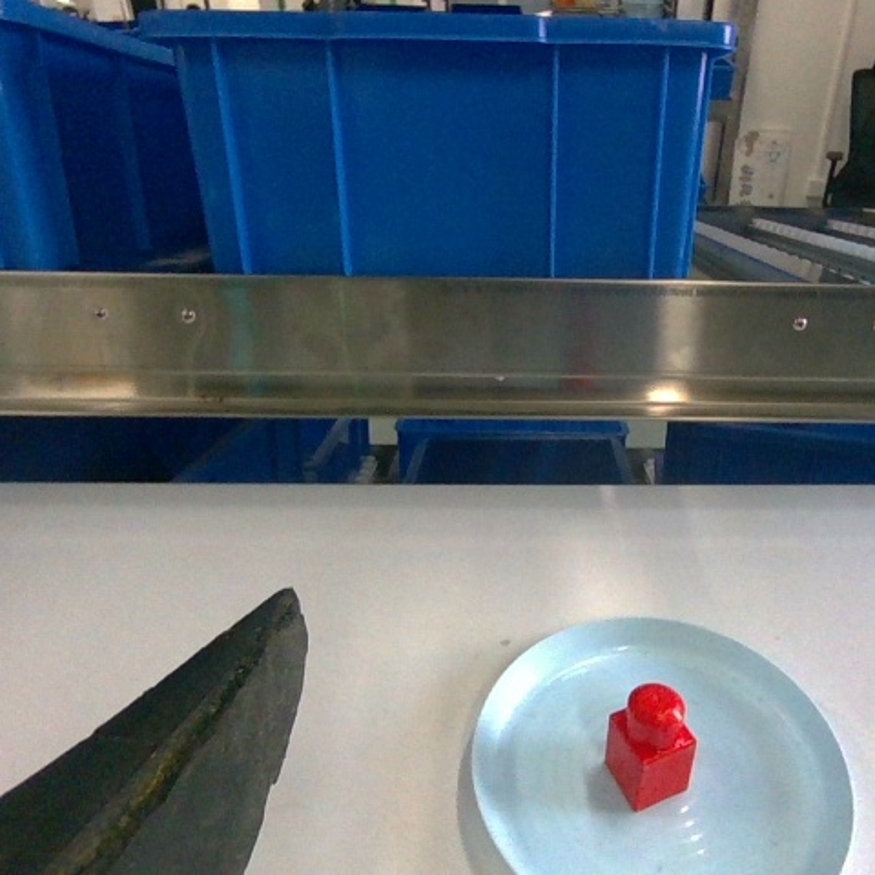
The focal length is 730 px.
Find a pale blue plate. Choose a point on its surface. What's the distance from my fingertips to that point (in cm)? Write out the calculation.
Where the fingertips would meet: at (603, 618), depth ~ 10.1 cm
Pale blue plate: at (766, 802), depth ~ 34.4 cm
Forward = object depth - fingertip depth = 34.4 - 10.1 = 24.3 cm
Right of the fingertips ~ 9.9 cm
Down from the fingertips ~ 14.4 cm
Straight-line distance = sqrt(forward**2 + right**2 + down**2) = sqrt(24.3**2 + 9.9**2 + 14.4**2) = 29.9 cm
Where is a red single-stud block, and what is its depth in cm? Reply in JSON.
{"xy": [651, 748], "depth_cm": 32.9}
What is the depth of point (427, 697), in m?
0.40
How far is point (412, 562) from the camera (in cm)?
50.6
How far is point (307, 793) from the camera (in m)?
0.35
